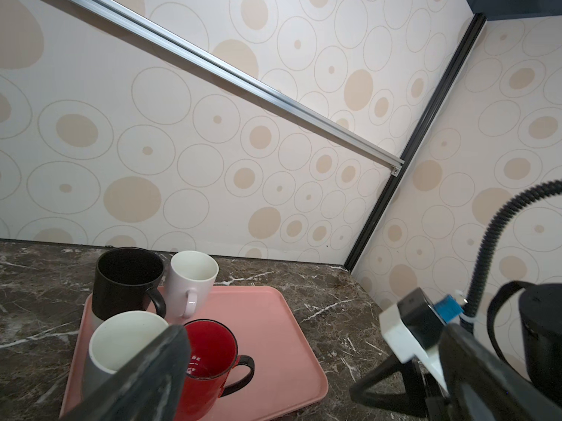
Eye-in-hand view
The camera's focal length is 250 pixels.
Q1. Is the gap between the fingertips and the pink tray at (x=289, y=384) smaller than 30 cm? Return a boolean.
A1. False

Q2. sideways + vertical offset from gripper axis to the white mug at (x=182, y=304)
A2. 21.8 cm left, then 25.3 cm down.

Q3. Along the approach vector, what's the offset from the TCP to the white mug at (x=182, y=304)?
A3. 23.6 cm.

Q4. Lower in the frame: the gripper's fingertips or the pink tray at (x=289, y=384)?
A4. The pink tray at (x=289, y=384).

